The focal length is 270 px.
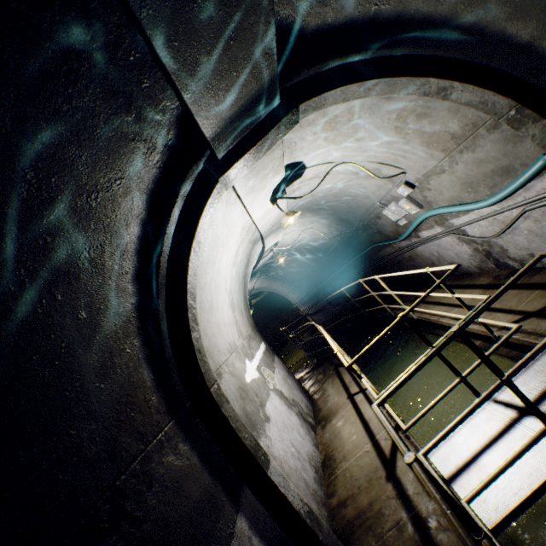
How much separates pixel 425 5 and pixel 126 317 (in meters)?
3.34

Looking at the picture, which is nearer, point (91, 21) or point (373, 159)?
point (91, 21)

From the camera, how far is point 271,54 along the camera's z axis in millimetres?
2051

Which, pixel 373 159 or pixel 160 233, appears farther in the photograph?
pixel 373 159

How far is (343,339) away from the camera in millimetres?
11039

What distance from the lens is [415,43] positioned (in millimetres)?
2488

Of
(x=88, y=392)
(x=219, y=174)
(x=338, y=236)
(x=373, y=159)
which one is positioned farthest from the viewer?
(x=338, y=236)

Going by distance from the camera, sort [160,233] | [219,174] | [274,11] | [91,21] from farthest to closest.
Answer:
1. [219,174]
2. [160,233]
3. [274,11]
4. [91,21]

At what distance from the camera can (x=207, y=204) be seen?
2703 mm

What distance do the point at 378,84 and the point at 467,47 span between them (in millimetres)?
767

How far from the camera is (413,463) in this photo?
1.46 m

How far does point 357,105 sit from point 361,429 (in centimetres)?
461

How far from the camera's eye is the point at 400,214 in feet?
19.5

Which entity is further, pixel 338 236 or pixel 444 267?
pixel 338 236

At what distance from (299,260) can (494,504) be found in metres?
9.40

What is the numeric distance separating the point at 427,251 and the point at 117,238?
6758 mm

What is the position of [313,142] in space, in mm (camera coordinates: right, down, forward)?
(592, -1902, 3990)

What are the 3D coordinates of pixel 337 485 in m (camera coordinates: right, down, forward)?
(0.87, 2.87, 3.68)

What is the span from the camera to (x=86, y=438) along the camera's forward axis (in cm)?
145

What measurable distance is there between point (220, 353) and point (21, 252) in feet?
9.78

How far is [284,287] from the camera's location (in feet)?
42.6

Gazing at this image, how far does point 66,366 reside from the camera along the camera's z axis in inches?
57.2

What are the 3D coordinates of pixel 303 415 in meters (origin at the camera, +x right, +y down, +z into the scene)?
(0.60, 2.82, 5.42)
